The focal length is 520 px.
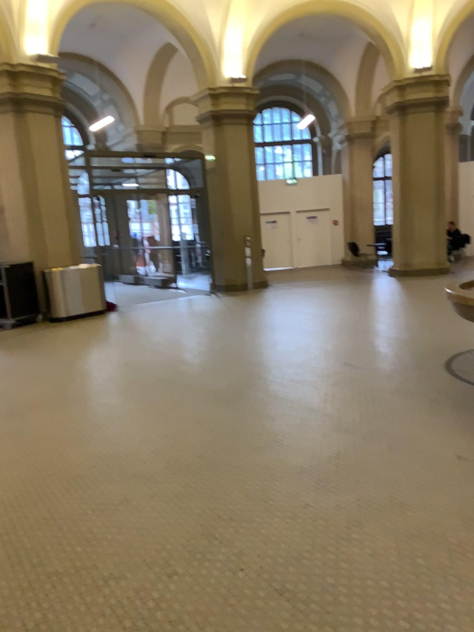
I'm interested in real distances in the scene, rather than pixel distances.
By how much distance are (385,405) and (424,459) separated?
99cm

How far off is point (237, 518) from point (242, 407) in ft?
5.69

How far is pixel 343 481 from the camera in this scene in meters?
3.05

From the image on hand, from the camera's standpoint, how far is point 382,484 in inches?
118

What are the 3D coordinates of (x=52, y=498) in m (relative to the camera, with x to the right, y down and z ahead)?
(-1.10, 1.09, 3.08)

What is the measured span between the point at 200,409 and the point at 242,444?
845mm

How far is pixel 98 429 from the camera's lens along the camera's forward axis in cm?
413

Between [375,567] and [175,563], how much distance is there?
898 millimetres

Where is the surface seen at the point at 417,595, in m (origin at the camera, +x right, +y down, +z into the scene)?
(0.72, 1.13, 2.10)

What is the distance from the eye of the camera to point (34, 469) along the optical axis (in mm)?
3488

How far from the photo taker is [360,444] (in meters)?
3.53

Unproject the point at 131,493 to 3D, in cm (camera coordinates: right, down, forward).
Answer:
(-63, 106, 307)

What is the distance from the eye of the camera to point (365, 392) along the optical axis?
14.9 ft

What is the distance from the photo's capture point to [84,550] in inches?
101

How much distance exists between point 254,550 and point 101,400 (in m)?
2.76

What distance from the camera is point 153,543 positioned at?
8.44ft

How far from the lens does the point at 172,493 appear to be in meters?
3.04
